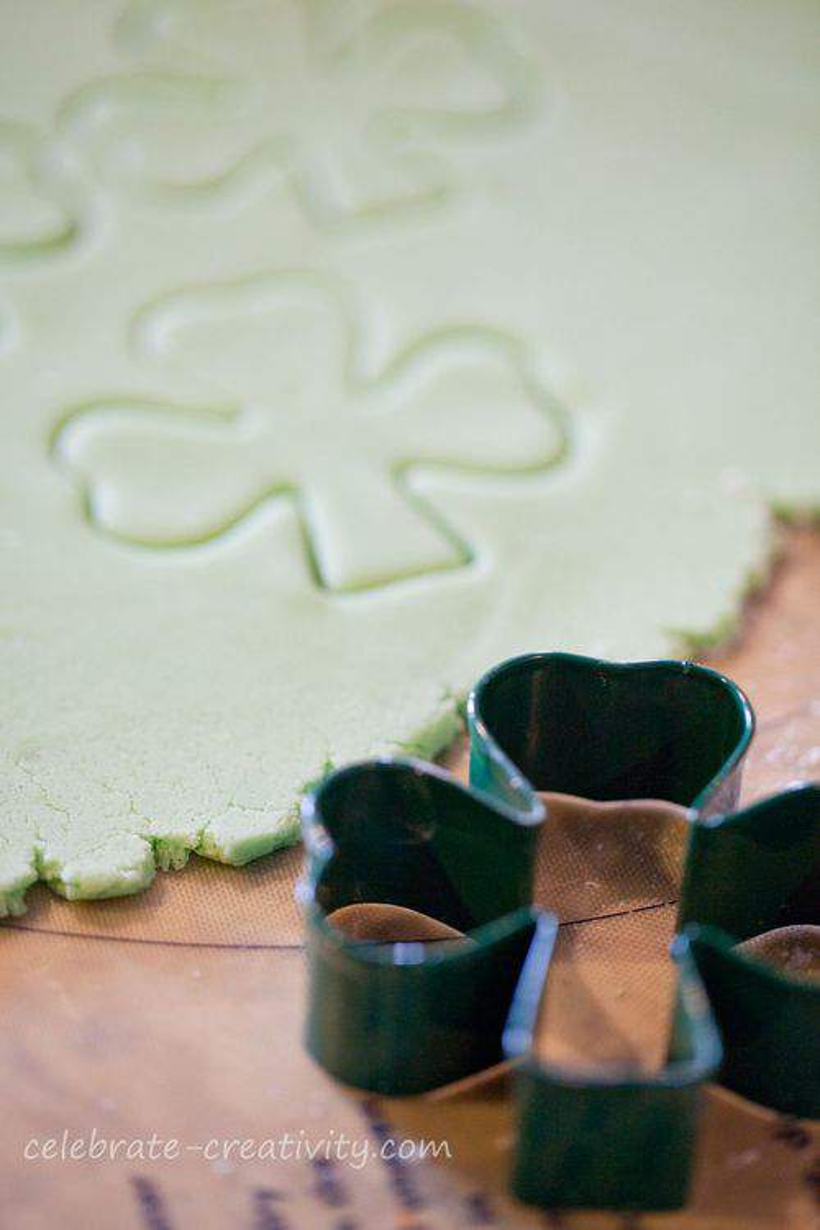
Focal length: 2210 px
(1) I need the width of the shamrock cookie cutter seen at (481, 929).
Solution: 6.4 centimeters.
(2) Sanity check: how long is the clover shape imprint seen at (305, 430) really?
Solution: 7.9 centimeters.
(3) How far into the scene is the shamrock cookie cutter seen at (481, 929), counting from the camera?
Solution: 27.1 centimeters.
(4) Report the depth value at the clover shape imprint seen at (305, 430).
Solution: 34.2 centimeters.
